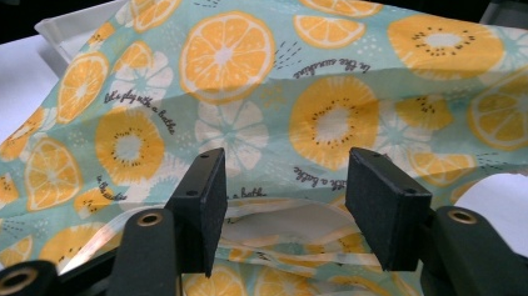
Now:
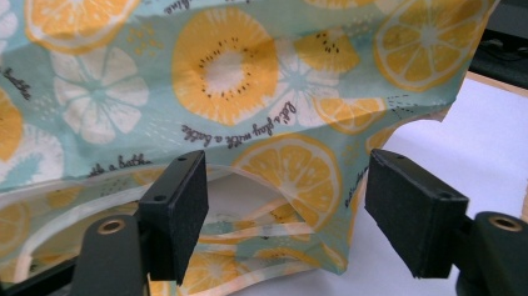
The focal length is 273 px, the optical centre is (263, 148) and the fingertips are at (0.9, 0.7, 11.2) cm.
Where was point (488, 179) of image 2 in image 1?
out of view
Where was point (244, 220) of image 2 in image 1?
[314, 244]
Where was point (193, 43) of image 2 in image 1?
[311, 100]
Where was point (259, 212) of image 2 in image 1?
[328, 238]
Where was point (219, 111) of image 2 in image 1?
[325, 157]
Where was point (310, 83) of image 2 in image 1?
[406, 138]
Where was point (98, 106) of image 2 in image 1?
[228, 146]
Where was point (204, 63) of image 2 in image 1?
[317, 116]
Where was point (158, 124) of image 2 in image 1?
[274, 164]
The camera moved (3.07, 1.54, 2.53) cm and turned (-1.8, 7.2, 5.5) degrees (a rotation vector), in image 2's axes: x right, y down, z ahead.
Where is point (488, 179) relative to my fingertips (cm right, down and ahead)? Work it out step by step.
Same point in image 1: out of view, so can't triangulate
Depth by eye ≈ 22.3 cm
Right of the camera ≈ 18.6 cm
Down from the camera ≈ 2.6 cm
Offset = (right, down, depth) - fingertips = (18.6, 2.6, 22.3) - (0.9, 0.7, 11.2) = (17.7, 1.9, 11.1) cm
Between the fingers? no
